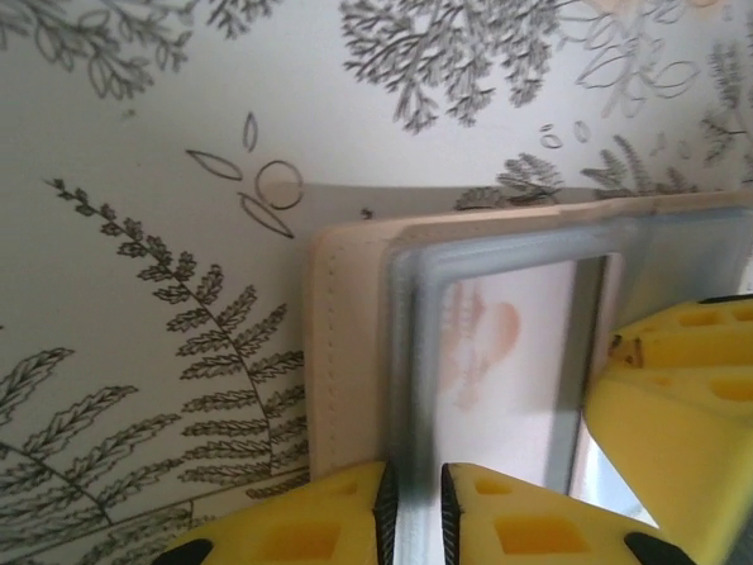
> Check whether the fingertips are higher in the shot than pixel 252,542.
Yes.
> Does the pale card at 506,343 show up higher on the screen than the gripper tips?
Yes.
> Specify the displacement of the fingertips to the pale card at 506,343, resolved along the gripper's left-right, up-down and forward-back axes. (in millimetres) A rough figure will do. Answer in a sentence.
It needs 17 mm right, 22 mm up and 15 mm forward.
